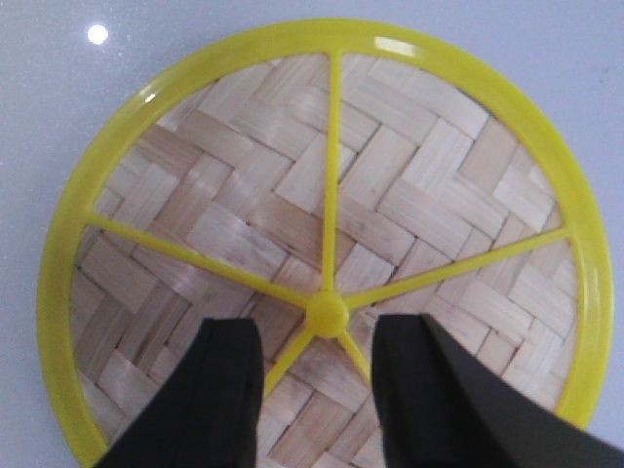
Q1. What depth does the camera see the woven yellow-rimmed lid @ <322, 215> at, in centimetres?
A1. 16.7 cm

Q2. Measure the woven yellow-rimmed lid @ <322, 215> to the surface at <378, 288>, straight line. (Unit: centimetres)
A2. 3.2 cm

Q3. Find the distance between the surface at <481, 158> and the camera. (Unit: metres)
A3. 0.179 m

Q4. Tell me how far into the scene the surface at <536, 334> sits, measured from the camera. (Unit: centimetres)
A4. 17.6 cm

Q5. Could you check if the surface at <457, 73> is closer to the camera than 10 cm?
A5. No

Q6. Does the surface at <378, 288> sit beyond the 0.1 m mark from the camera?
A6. Yes

